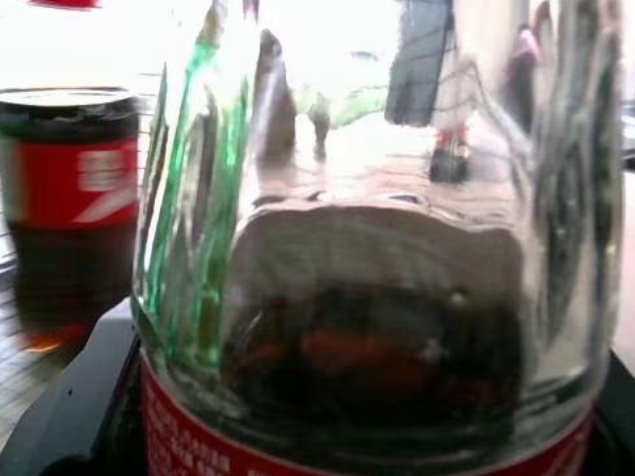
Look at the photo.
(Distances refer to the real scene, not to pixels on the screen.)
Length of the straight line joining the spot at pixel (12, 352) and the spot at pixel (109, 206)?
9.2 cm
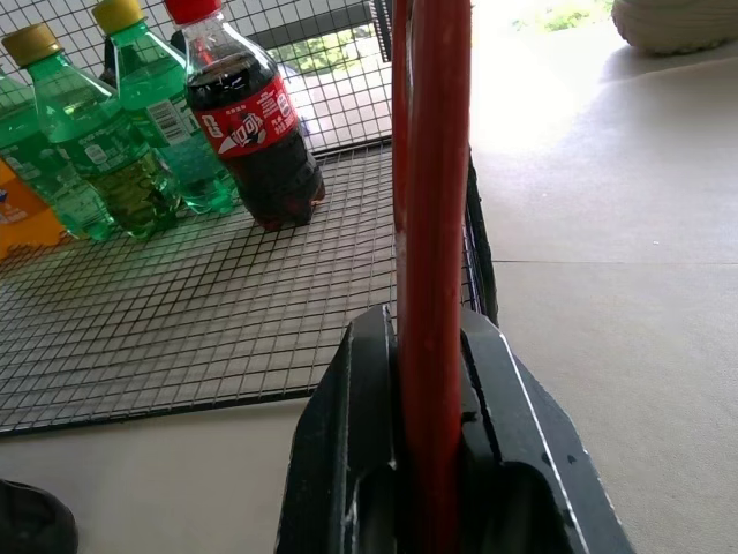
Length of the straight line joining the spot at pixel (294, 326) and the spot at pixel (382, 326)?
17.3 cm
